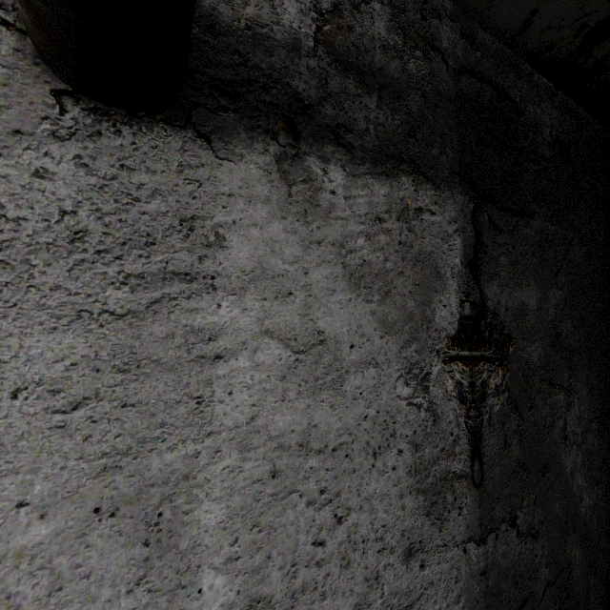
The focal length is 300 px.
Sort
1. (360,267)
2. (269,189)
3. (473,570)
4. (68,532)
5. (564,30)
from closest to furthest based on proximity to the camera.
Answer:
(68,532) < (269,189) < (360,267) < (473,570) < (564,30)

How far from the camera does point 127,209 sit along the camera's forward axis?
1282mm

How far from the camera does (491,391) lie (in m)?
2.26

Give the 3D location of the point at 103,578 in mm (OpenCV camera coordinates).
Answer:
(-726, 984, 1099)

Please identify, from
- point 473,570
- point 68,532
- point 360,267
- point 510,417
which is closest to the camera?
point 68,532

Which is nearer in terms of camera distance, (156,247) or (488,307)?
(156,247)

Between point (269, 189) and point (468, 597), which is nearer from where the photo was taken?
point (269, 189)

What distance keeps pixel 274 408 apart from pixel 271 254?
30.2 inches

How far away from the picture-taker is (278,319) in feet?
5.05

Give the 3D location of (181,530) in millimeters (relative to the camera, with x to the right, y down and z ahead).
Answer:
(-498, 909, 1229)

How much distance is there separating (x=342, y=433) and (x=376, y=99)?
84.7 inches

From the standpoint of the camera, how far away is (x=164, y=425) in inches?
49.1

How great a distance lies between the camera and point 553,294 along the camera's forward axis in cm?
287

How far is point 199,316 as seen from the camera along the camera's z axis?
4.48 ft

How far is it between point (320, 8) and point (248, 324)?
6.80 ft

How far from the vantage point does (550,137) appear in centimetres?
326

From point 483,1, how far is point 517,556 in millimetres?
4456

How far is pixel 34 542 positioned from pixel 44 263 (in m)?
0.96

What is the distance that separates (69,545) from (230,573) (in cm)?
63

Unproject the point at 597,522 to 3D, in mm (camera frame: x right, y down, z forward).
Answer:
(2610, 1946, 2725)

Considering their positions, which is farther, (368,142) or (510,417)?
(510,417)

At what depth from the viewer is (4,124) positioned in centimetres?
113

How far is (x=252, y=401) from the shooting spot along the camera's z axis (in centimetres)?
143
